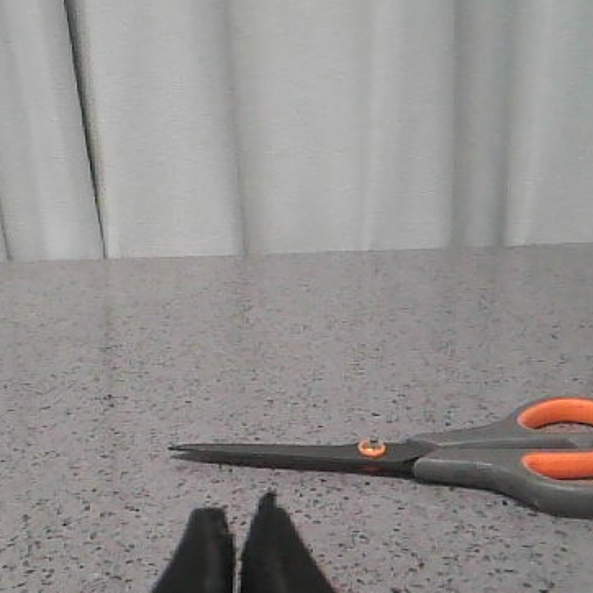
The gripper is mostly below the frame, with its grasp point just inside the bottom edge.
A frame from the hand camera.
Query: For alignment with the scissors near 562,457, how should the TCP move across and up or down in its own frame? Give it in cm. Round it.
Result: It's 13 cm right and 8 cm down in the gripper's frame.
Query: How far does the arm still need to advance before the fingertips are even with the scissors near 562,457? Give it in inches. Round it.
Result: 7 in from the fingertips.
